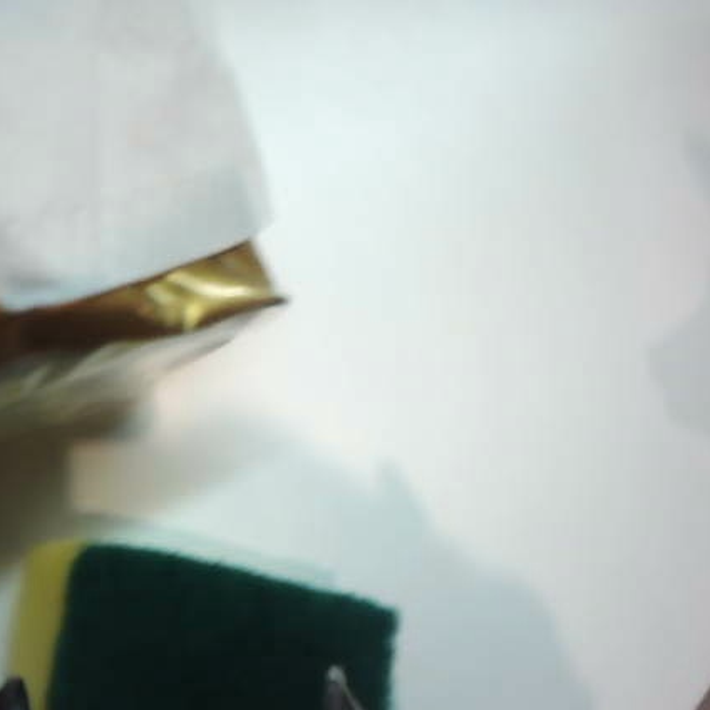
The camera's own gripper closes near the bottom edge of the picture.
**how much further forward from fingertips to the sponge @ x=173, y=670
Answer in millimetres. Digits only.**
23

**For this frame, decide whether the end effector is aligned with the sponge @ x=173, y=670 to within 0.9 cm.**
no

